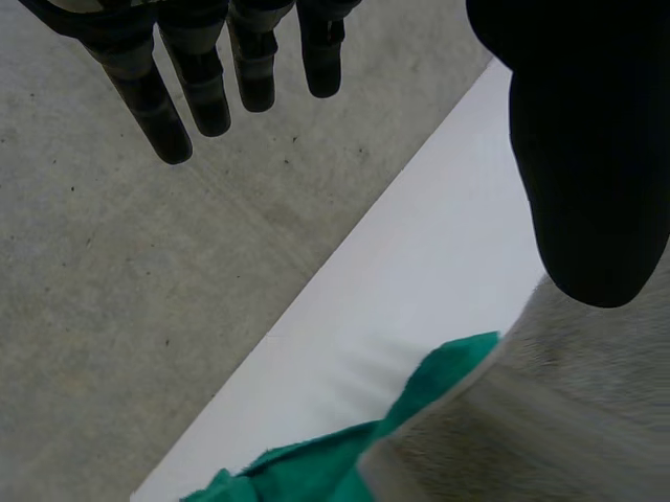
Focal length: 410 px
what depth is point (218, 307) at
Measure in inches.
Depth: 23.0 inches.
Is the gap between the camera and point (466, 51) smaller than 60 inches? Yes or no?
Yes.
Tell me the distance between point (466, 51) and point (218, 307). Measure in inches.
26.3 inches or so.
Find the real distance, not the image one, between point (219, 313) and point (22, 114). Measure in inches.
About 13.4 inches apart.
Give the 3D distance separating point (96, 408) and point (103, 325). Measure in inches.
Looks like 4.1 inches.
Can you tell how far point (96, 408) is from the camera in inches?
Its depth is about 20.4 inches.
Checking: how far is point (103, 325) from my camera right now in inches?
It's about 20.5 inches away.
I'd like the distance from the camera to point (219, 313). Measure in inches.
Point (219, 313) sits about 23.1 inches away.
